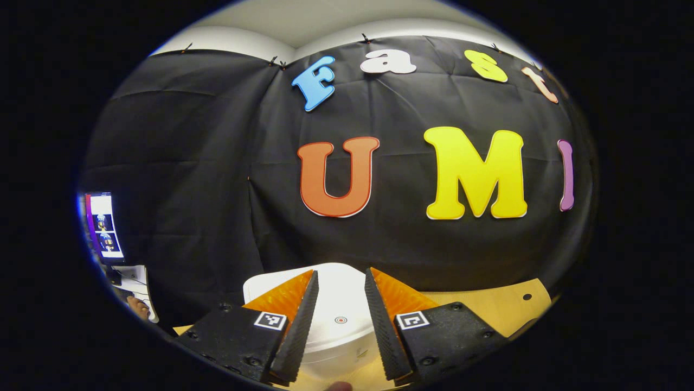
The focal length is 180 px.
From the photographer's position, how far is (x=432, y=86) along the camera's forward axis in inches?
16.95

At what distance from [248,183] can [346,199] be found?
0.48 metres

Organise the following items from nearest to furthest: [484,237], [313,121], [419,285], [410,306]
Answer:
1. [410,306]
2. [484,237]
3. [419,285]
4. [313,121]

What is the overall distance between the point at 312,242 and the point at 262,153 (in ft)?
1.58

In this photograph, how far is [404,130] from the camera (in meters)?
0.48

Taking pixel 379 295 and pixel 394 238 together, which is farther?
pixel 394 238

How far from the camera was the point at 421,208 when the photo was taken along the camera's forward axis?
465 millimetres

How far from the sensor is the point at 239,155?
652mm

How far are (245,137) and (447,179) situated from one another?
2.732ft

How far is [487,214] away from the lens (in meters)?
0.38

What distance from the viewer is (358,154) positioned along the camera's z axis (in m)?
0.53

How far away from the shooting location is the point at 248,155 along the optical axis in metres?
0.69

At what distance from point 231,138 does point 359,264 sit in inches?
31.21

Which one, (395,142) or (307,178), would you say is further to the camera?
(307,178)

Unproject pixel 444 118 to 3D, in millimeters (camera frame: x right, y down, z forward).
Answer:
(307, -293, 422)

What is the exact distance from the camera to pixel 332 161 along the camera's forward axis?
570 mm

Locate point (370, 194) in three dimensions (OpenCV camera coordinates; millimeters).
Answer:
(72, -21, 519)
